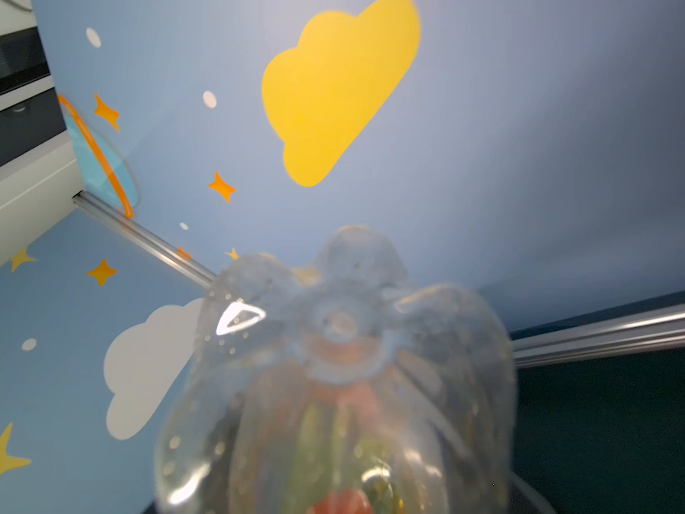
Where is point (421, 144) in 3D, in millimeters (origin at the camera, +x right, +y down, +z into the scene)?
(89, -120, 325)

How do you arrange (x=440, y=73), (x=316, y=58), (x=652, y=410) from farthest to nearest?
(x=652, y=410) → (x=316, y=58) → (x=440, y=73)

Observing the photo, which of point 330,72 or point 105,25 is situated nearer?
point 330,72

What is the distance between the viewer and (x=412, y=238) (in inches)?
17.29

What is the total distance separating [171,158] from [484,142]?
479 mm

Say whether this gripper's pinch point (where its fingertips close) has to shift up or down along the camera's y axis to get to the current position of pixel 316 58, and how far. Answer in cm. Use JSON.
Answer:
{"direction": "up", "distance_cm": 23.8}

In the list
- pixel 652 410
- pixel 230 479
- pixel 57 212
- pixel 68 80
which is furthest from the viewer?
pixel 57 212

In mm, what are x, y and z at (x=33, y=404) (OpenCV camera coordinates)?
(-585, 261, 531)

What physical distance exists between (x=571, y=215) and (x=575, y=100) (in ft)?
0.427

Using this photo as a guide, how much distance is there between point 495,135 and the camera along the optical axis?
29.5cm

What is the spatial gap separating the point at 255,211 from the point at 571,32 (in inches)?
17.63

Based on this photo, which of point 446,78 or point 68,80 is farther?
point 68,80

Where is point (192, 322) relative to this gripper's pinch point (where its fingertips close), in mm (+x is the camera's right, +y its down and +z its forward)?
(-375, 110, 625)

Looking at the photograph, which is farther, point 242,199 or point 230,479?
point 242,199

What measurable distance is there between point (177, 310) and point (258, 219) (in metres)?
0.376

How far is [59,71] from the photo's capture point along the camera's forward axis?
1.376 ft

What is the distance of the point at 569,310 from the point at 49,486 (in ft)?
2.995

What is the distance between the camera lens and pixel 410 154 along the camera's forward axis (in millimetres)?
337

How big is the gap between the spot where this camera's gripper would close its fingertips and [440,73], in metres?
0.285

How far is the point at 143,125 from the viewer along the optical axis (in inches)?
17.22

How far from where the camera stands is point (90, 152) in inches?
21.23

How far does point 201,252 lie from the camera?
27.13 inches

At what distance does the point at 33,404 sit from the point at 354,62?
78.6 cm

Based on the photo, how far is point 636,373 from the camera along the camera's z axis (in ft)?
1.386

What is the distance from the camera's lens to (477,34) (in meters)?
0.238

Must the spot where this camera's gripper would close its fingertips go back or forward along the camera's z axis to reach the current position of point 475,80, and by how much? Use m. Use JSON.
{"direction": "forward", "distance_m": 0.166}

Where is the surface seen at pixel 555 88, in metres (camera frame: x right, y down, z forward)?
(0.186, -0.139, 0.252)
